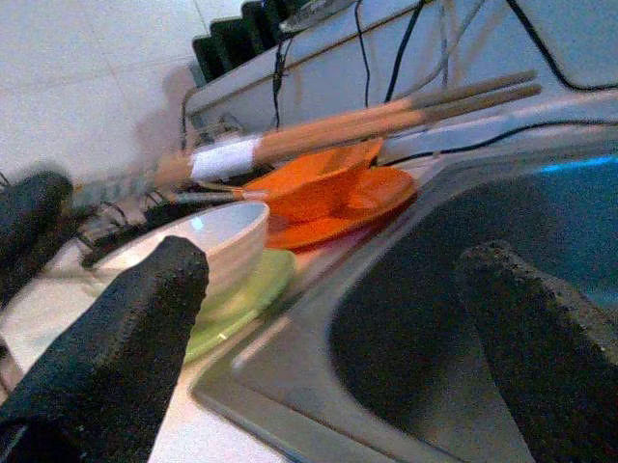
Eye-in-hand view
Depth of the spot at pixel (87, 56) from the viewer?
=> 77.8 centimetres
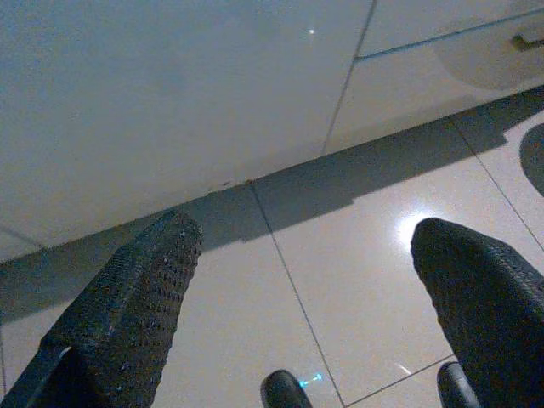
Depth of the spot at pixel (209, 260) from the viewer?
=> 71.6 centimetres
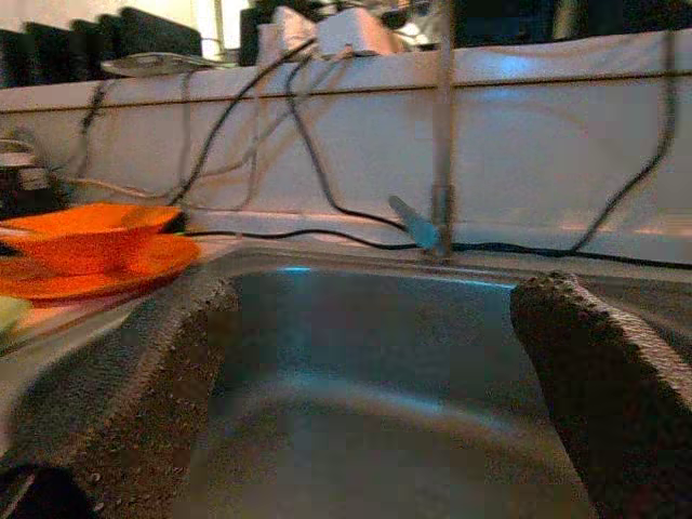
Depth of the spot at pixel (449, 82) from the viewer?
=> 44.0 centimetres
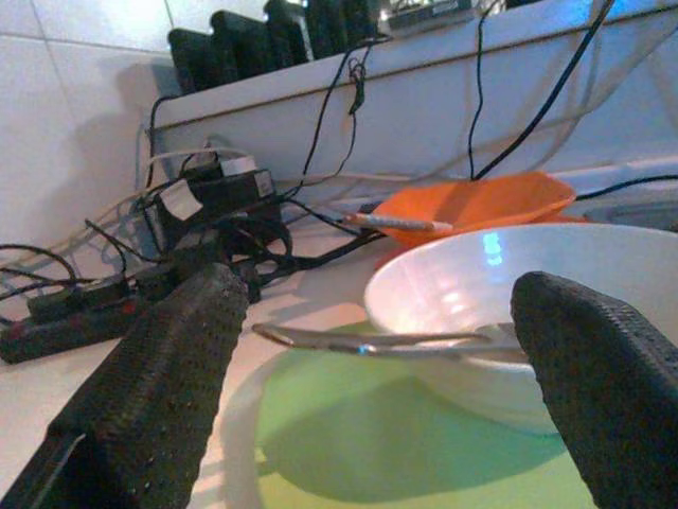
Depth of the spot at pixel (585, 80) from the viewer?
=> 47.5 centimetres
